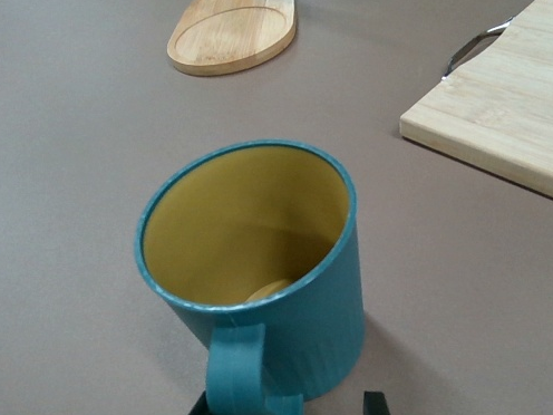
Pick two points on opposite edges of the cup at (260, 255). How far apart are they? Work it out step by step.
Real size ≈ 12.0 cm
Edges: (208, 153), (329, 390)
Size in the image = √((329 - 208)² + (390 - 153)²) = 266 px
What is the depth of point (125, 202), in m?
0.32
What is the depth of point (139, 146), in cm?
36.6
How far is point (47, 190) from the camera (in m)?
0.35
